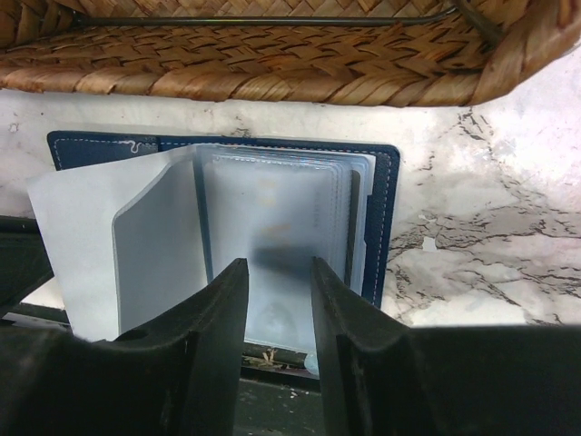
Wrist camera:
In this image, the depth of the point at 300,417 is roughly 217 mm.
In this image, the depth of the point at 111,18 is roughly 139 mm.
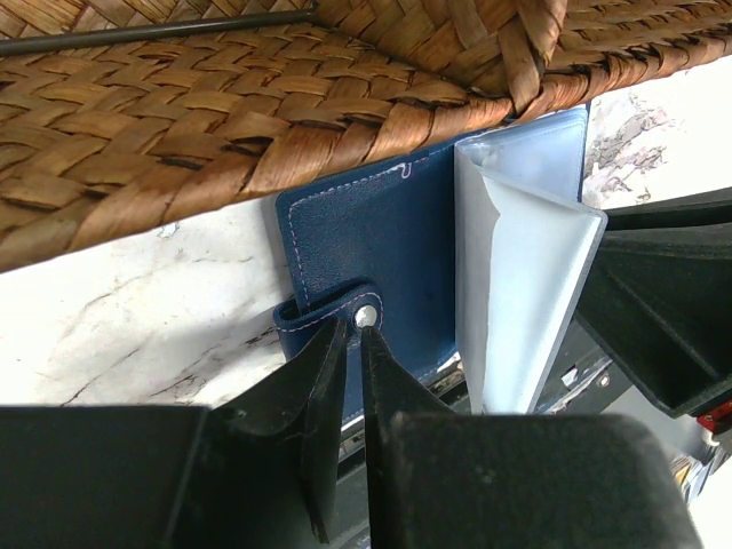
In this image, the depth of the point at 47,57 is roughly 91 mm.
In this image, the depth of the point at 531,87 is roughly 73 mm.
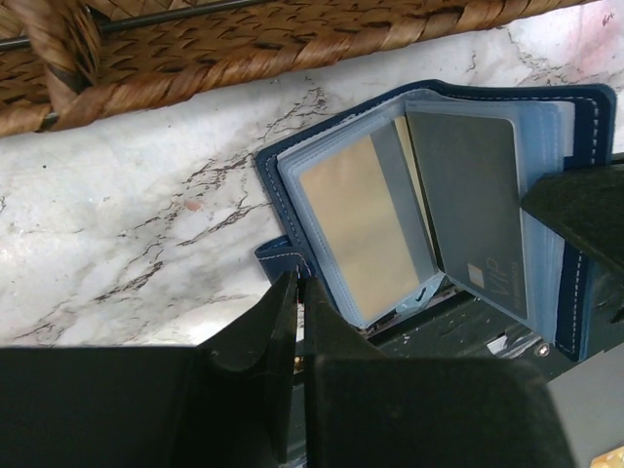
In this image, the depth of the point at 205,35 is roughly 104 mm.
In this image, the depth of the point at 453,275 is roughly 190 mm.
